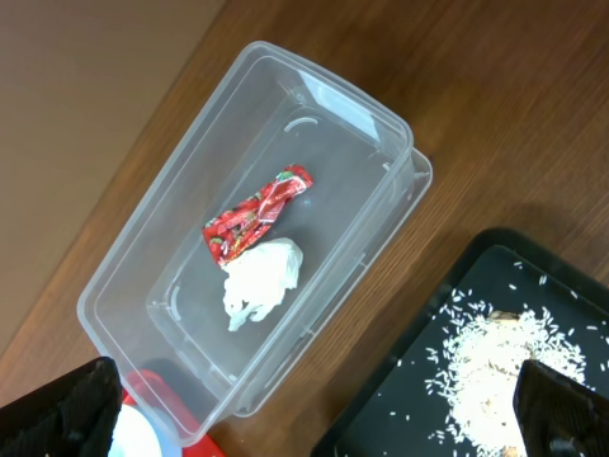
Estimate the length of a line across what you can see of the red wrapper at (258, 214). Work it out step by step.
Actual span ≈ 13.3 cm
Endpoints: (210, 248), (311, 178)
Span in pixels = √((311 - 210)² + (248 - 178)²) = 123 px
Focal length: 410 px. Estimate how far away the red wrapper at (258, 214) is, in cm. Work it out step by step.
Distance = focal length × actual span / span in pixels = 410 × 13.3 / 123 = 44.3 cm
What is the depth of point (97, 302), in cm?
39.5
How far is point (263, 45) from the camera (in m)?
0.365
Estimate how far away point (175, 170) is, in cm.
38.5
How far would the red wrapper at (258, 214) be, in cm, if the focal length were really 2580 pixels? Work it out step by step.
Distance = focal length × actual span / span in pixels = 2580 × 13.3 / 123 = 279.0 cm
